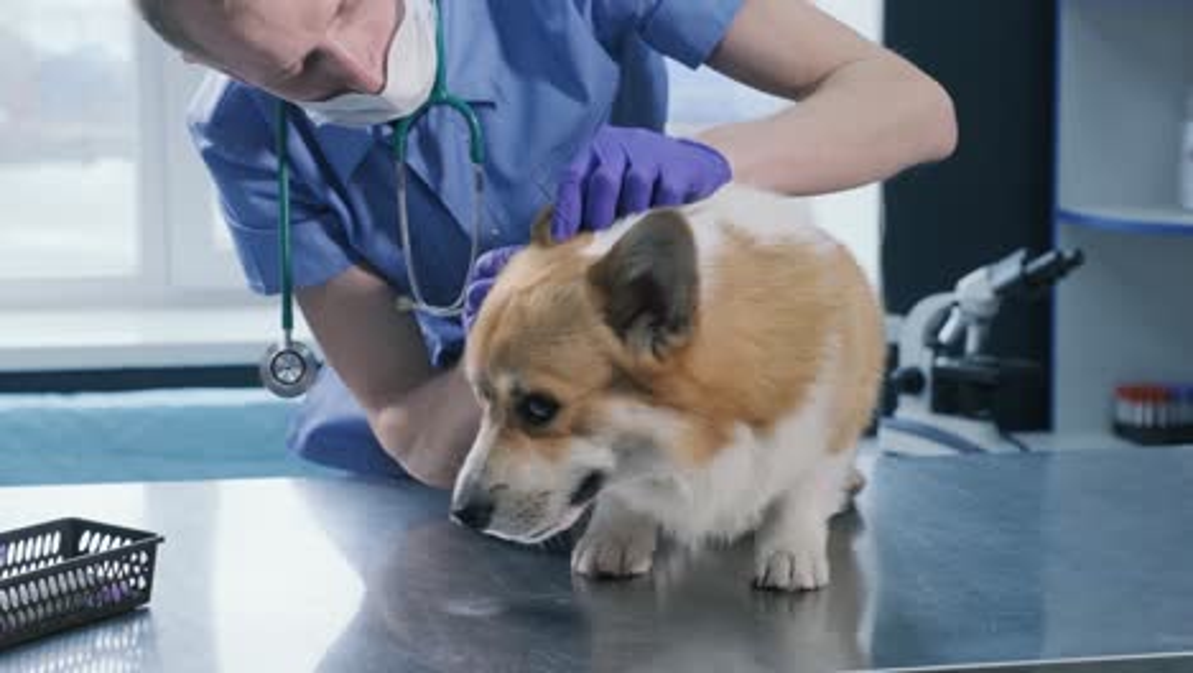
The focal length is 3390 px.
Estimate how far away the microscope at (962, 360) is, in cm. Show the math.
Edges: (1022, 248), (961, 453)
Physical span ~ 29.3 cm
Span in pixels = sqrt((1022 - 961)**2 + (453 - 248)**2) = 214 px
Distance = focal length * physical span / span in pixels = 3390 * 29.3 / 214 = 464.1 cm
